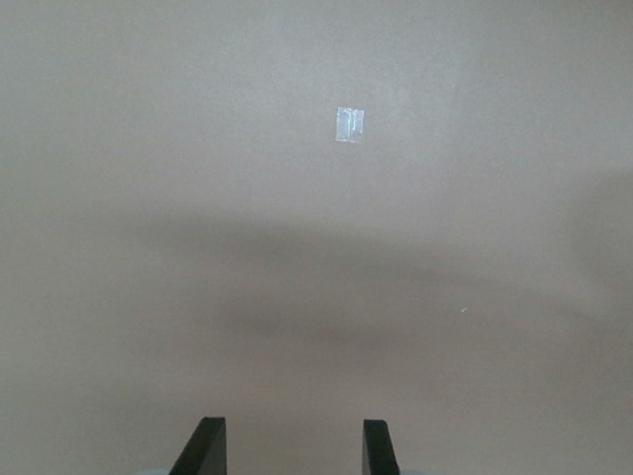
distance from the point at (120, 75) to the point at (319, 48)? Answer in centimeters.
17.9 cm

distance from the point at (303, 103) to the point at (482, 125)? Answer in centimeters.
16.4 cm

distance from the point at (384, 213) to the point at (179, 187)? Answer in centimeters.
19.3 cm

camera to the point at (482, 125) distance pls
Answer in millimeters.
460 mm

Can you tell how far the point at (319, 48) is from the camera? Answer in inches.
17.8 in

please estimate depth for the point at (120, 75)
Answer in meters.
0.460 m

